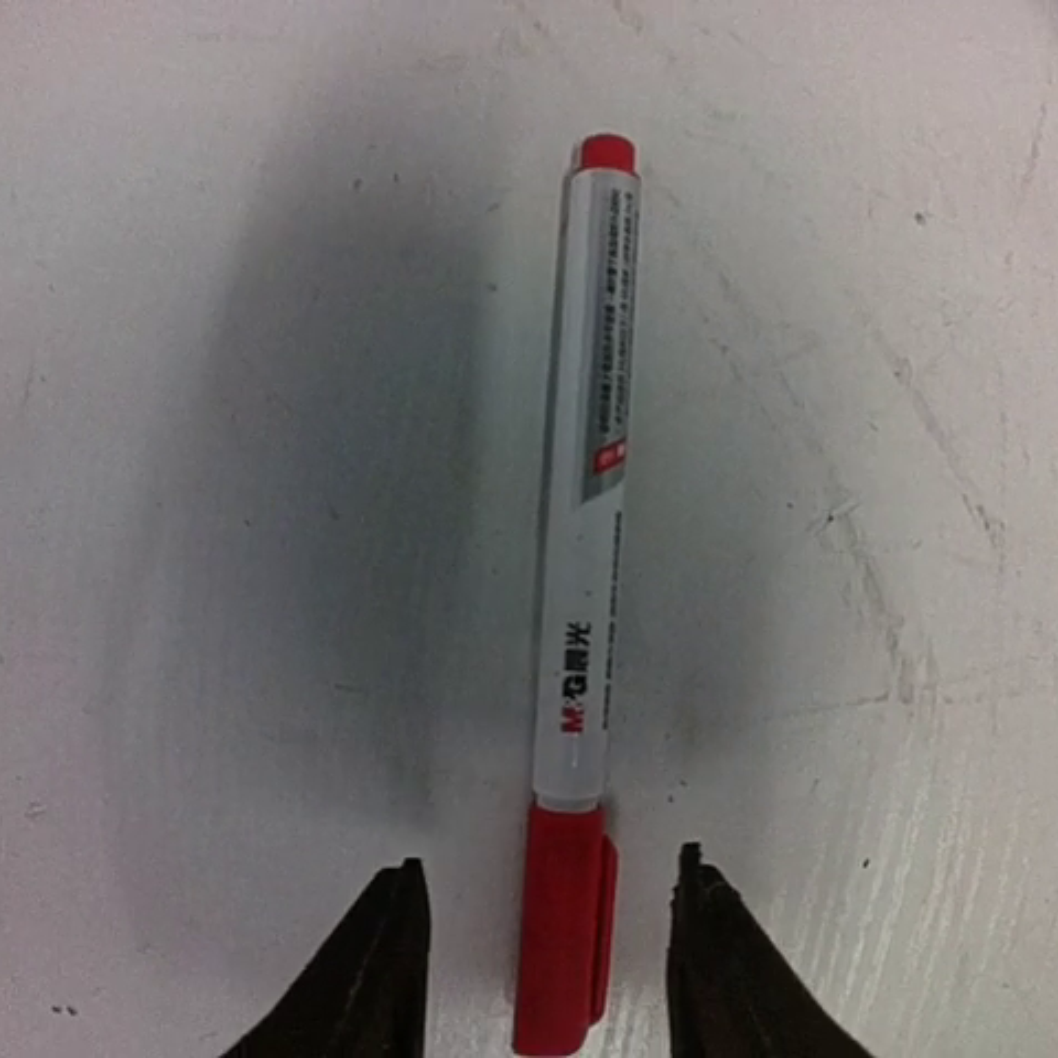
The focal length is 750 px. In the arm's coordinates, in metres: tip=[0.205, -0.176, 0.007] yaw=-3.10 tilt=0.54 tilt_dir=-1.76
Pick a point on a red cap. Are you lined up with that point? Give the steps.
Red cap: at (571, 860)
Going straight down, the gripper lands at: (547, 860)
Offset right in the picture ≈ 0.003 m
Offset up in the picture ≈ 0.000 m
Picture right, in the arm's axes = (cos(yaw), sin(yaw)) = (cos(-3.10), sin(-3.10)) = (-0.999, -0.042)
Picture up, in the arm's axes = (-sin(yaw), cos(yaw)) = (0.042, -0.999)
Move = offset right · picture right + offset up · picture up = 0.003 · (-0.999, -0.042) + 0.000 · (0.042, -0.999) = (-0.003, 0.000) m
Target = tip + move = (0.205, -0.176) + (-0.003, 0.000) = (0.202, -0.176) m
Distance to move = √((-0.003)² + 0.000²) = 0.003 m
Lined up (within 0.02 m)? 0.003 < 0.02, so yes
